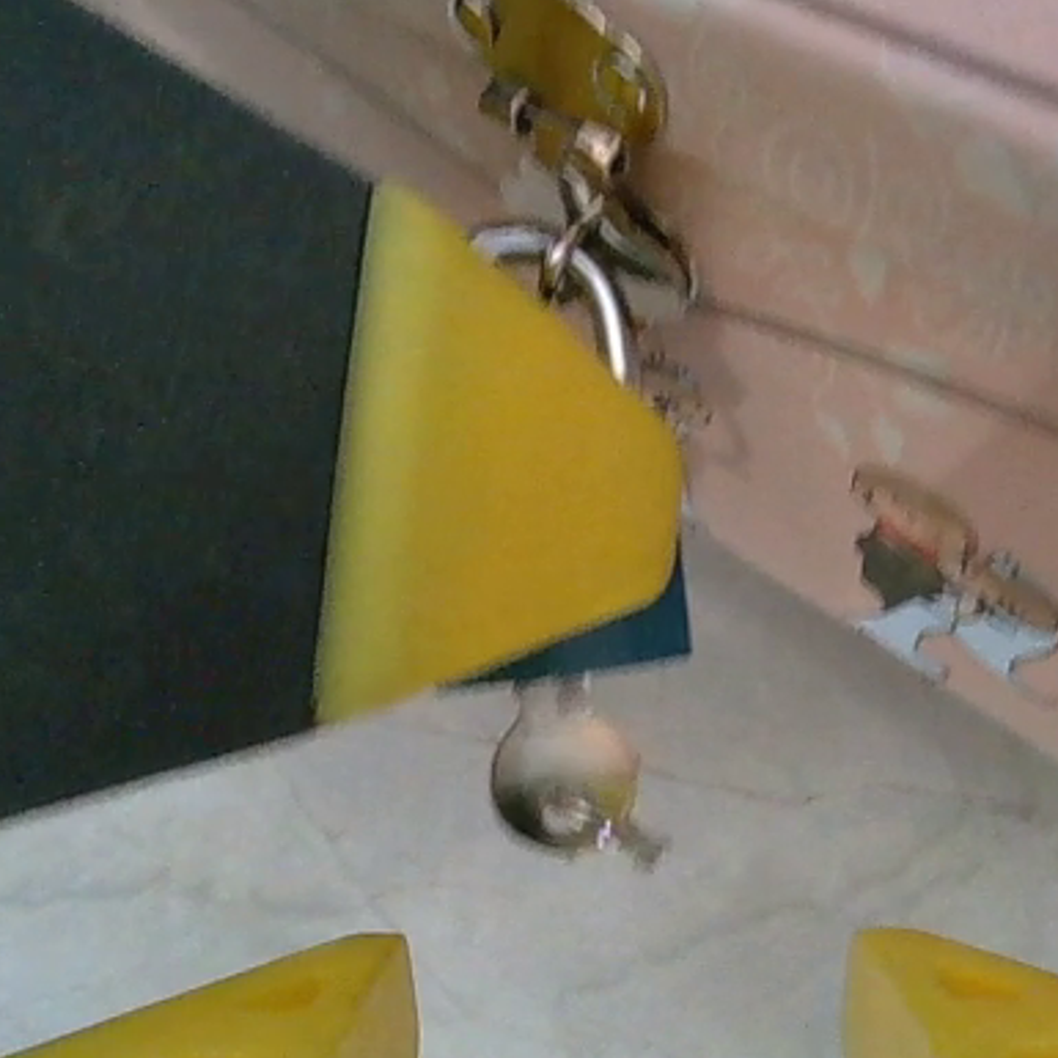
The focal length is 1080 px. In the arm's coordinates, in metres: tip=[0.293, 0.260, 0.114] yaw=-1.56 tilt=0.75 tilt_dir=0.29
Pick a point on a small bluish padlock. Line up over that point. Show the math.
Small bluish padlock: pixel (636, 627)
Where the gripper would land: (772, 924)
Offset right in the image ~ 0.002 m
Offset up in the image ~ 0.031 m
Image right, in the arm's axes = (cos(yaw), sin(yaw)) = (cos(-1.56), sin(-1.56)) = (0.011, -1.000)
Image up, in the arm's axes = (-sin(yaw), cos(yaw)) = (1.000, 0.011)
Move = offset right * image right + offset up * image up = 0.002 * (0.011, -1.000) + 0.031 * (1.000, 0.011) = (0.031, -0.002) m
Target = tip + move = (0.293, 0.260) + (0.031, -0.002) = (0.324, 0.258) m
Length of the move = sqrt(0.031**2 + (-0.002)**2) = 0.031 m
Lined up already (within 0.02 m)? 0.031 >= 0.02, so no
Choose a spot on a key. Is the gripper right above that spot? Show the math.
Key: pixel (561, 770)
Where the gripper would land: (772, 924)
Offset right in the image ~ -0.006 m
Offset up in the image ~ 0.019 m
Image right, in the arm's axes = (cos(yaw), sin(yaw)) = (cos(-1.56), sin(-1.56)) = (0.011, -1.000)
Image up, in the arm's axes = (-sin(yaw), cos(yaw)) = (1.000, 0.011)
Move = offset right * image right + offset up * image up = -0.006 * (0.011, -1.000) + 0.019 * (1.000, 0.011) = (0.019, 0.006) m
Target = tip + move = (0.293, 0.260) + (0.019, 0.006) = (0.312, 0.266) m
Length of the move = sqrt(0.019**2 + 0.006**2) = 0.01992 m
Lined up (within 0.02 m)? 0.01992 < 0.02, so yes
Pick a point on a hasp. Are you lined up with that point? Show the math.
Hasp: pixel (553, 42)
Where the gripper would land: (772, 924)
Offset right in the image ~ 0.002 m
Offset up in the image ~ 0.076 m
Image right, in the arm's axes = (cos(yaw), sin(yaw)) = (cos(-1.56), sin(-1.56)) = (0.011, -1.000)
Image up, in the arm's axes = (-sin(yaw), cos(yaw)) = (1.000, 0.011)
Move = offset right * image right + offset up * image up = 0.002 * (0.011, -1.000) + 0.076 * (1.000, 0.011) = (0.076, -0.001) m
Target = tip + move = (0.293, 0.260) + (0.076, -0.001) = (0.369, 0.259) m
Length of the move = sqrt(0.076**2 + (-0.001)**2) = 0.076 m
Lined up (within 0.02 m)? 0.076 >= 0.02, so no
